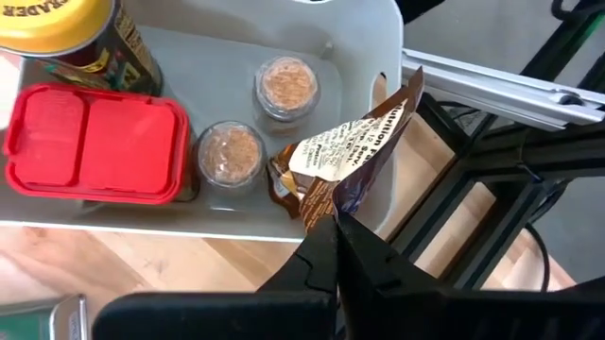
how wide is the red box, more than 2 cm? Yep
